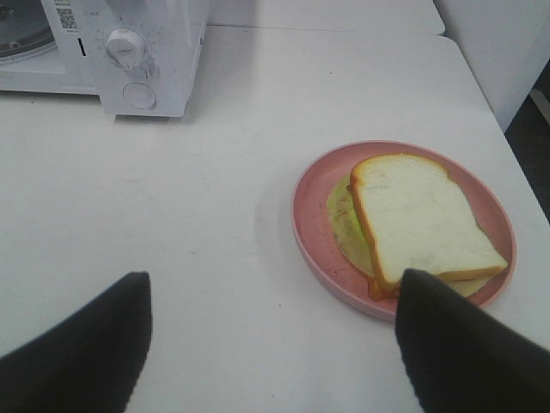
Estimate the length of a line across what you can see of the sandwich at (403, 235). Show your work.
Physical size ≈ 12.2 cm
Opposite edges: (355, 266), (465, 197)
Apparent size = √((465 - 355)² + (266 - 197)²) = 130 px
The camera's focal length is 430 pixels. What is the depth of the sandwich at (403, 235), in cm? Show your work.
Depth = focal length · physical size / apparent size = 430 · 12.2 / 130 = 40.4 cm
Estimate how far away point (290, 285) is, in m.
0.391
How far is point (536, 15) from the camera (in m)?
0.487
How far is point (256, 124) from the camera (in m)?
0.534
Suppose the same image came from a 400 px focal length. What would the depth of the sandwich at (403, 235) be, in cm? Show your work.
Depth = focal length · physical size / apparent size = 400 · 12.2 / 130 = 37.5 cm
